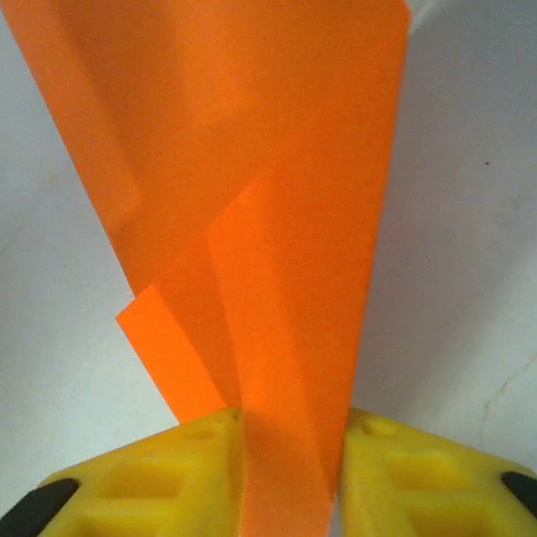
From what the wrist cam shows, up or down to be dead-on the orange paper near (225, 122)?

up

Along the viewing direction, how far away is the orange paper?

approx. 11 centimeters

